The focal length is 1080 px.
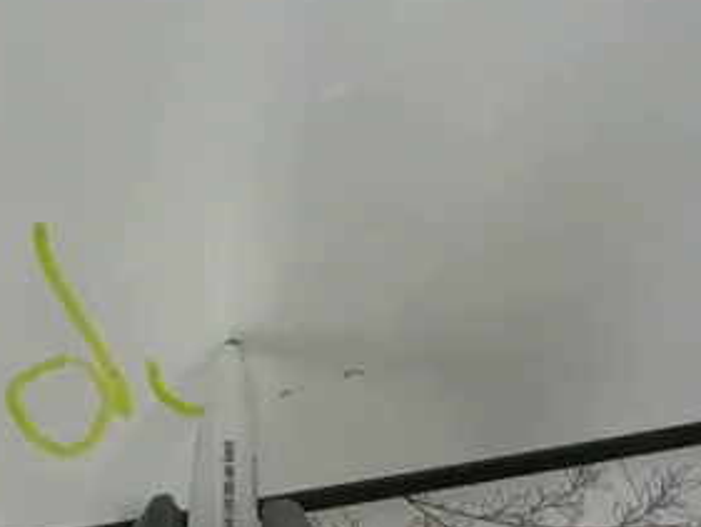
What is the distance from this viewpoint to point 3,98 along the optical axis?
7.30 inches

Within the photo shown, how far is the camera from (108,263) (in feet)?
0.659

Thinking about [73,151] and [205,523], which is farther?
[73,151]

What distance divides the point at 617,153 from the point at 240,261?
7.1cm

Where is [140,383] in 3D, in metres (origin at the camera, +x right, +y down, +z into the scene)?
(-0.042, 0.024, 0.213)

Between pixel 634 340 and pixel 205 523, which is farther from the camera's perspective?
pixel 634 340

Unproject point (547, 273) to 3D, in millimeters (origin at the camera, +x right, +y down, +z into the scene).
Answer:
(37, 3, 212)

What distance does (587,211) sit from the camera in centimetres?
20.8

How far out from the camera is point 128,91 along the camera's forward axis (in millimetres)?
187

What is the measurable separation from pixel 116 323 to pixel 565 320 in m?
0.088

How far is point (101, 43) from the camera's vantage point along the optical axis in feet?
0.601

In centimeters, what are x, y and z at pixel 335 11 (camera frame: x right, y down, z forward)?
(-0.3, -4.1, 18.6)

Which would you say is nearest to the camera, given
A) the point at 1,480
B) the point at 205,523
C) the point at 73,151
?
the point at 205,523

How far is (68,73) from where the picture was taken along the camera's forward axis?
18.5 cm

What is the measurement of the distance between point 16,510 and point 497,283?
113mm

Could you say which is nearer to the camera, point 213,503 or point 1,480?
point 213,503

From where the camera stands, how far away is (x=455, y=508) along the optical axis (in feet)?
0.835

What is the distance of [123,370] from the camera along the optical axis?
21.1 cm

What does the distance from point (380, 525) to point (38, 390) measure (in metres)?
0.089

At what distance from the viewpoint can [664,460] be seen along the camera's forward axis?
0.857ft

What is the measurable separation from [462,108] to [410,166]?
0.044 ft

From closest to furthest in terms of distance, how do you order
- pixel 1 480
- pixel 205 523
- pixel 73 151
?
pixel 205 523 → pixel 73 151 → pixel 1 480

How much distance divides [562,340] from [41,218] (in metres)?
0.104
